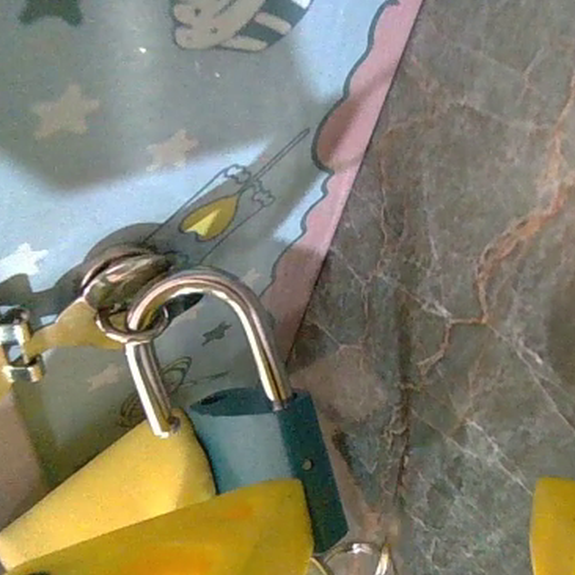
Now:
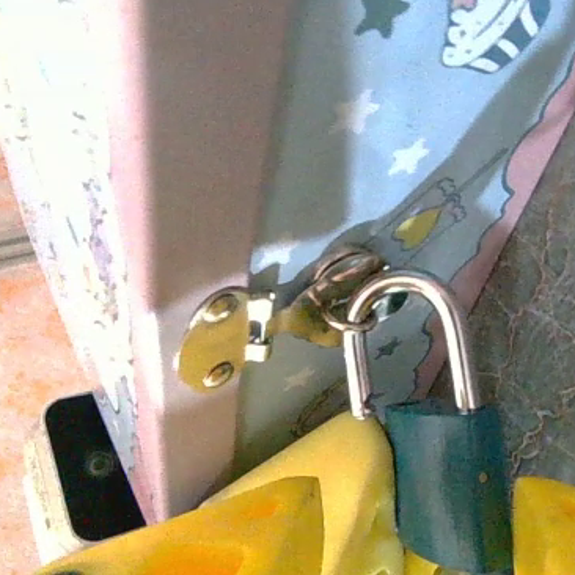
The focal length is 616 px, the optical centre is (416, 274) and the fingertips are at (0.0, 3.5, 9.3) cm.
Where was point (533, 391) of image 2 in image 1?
[393, 363]
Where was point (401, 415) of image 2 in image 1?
[210, 418]
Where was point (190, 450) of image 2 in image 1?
out of view
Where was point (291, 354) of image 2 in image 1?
[79, 360]
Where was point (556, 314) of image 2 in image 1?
[403, 279]
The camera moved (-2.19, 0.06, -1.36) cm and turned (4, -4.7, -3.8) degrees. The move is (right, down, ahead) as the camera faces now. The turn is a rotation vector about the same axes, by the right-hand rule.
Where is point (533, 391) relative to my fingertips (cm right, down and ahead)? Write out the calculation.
Same point in image 1: (393, 363)
Lens distortion: small
Corrected for the turn = (393, 363) rotated by (-4, 4.7, 3.8) degrees = (436, 407)
Shift in x = 436 − 533 = -97 px
Pixels from centre = 436 − 416 = 20 px
Depth = (focal length × move right − pixels from centre × move ahead) ÷ shift = (616 × (-2.19) − 20 × (-1.36)) ÷ (-97) = (-1349.04 − (-27.2)) ÷ (-97) = -1321.84 ÷ (-97) = 13.6 cm
Right of the camera = (x − centre x) × depth ÷ focal length = (533 − 416) × 13.6 ÷ 616 = 2.6 cm
Down from the camera = (y − centre y) × depth ÷ focal length = (391 − 274) × 13.6 ÷ 616 = 2.6 cm
From the fingertips = (right, down, depth) − fingertips = (2.6, 2.6, 13.6) − (0.0, 3.5, 9.3) = (2.6, -0.9, 4.3) cm
Between the fingers? no
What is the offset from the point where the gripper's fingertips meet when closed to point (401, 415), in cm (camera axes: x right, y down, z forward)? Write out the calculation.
Same point in image 1: (210, 418)
Lens distortion: small
Corrected for the turn = (210, 418) rotated by (-4, 4.7, 3.8) degrees = (251, 448)
Shift in x = 251 − 401 = -150 px
Pixels from centre = 251 − 416 = -165 px
Depth = (focal length × move right − pixels from centre × move ahead) ÷ shift = (616 × (-2.19) − (-165) × (-1.36)) ÷ (-150) = (-1349.04 − 224.4) ÷ (-150) = -1573.44 ÷ (-150) = 10.5 cm
Right of the camera = (x − centre x) × depth ÷ focal length = (401 − 416) × 10.5 ÷ 616 = -0.3 cm
Down from the camera = (y − centre y) × depth ÷ focal length = (415 − 274) × 10.5 ÷ 616 = 2.4 cm
From the fingertips = (right, down, depth) − fingertips = (-0.3, 2.4, 10.5) − (0.0, 3.5, 9.3) = (-0.3, -1.1, 1.2) cm
Between the fingers? no
